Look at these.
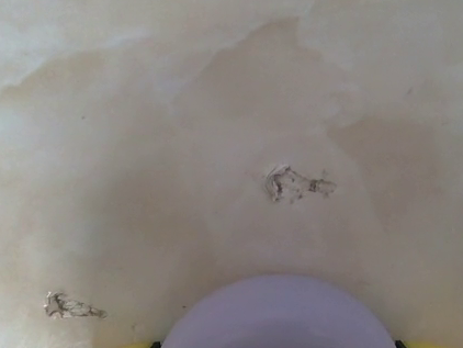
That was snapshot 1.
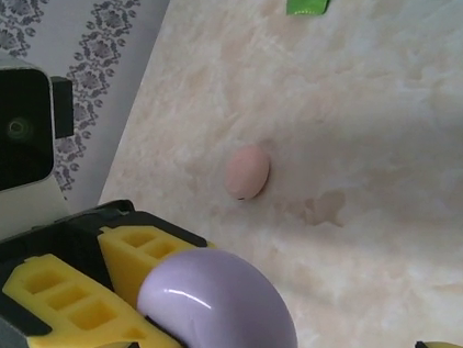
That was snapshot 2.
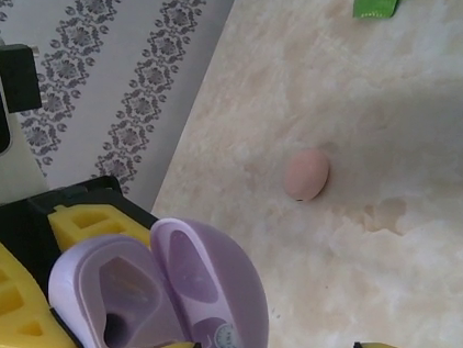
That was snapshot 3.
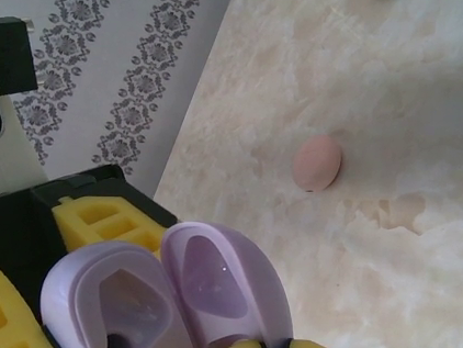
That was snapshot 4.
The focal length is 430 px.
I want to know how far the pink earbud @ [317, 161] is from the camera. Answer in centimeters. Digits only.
34.7
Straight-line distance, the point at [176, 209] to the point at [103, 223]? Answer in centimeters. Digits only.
50.3
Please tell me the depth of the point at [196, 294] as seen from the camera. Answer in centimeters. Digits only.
10.2
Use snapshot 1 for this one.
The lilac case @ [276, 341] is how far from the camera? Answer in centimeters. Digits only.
7.1
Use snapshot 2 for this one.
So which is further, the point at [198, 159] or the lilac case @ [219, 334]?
point at [198, 159]
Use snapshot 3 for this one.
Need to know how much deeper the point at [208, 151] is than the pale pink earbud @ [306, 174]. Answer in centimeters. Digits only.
26.7
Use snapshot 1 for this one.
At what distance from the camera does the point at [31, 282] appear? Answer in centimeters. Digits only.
9.3
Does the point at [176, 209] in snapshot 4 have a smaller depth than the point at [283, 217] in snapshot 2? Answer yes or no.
no
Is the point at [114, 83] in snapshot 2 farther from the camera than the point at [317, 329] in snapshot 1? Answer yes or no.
yes
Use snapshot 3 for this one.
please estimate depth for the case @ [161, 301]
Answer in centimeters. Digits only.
10.8
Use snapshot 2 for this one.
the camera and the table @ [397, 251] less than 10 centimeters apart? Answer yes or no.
no
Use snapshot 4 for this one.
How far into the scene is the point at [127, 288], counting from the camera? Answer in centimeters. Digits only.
9.3
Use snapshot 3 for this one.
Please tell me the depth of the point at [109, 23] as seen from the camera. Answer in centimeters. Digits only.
77.0
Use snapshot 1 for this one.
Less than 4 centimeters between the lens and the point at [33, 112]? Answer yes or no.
no
